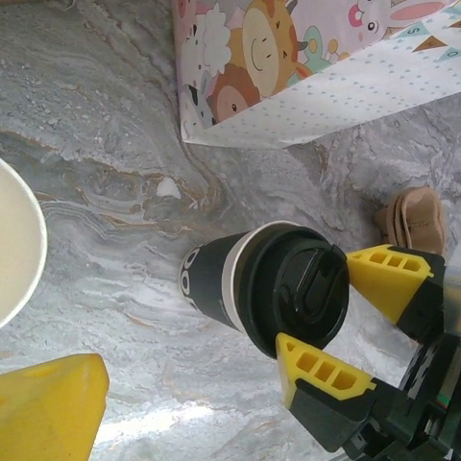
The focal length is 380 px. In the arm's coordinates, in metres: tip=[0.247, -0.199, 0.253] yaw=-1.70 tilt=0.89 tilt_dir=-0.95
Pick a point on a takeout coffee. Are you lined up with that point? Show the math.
Takeout coffee: pixel (264, 293)
Where the gripper would land if lowered vertically: (73, 307)
Gap right in the image ≈ 0.076 m
Gap up in the image ≈ 0.013 m
Image right, in the arm's axes = (cos(yaw), sin(yaw)) = (cos(-1.70), sin(-1.70)) = (-0.129, -0.992)
Image up, in the arm's axes = (-sin(yaw), cos(yaw)) = (0.992, -0.129)
Move = gap right × image right + gap up × image up = 0.076 × (-0.129, -0.992) + 0.013 × (0.992, -0.129) = (0.003, -0.077) m
Goal = tip + move = (0.247, -0.199) + (0.003, -0.077) = (0.250, -0.276) m
Length of the move = √(0.003² + (-0.077)²) = 0.077 m
Lined up (within 0.02 m)? 0.077 ≥ 0.02, so no
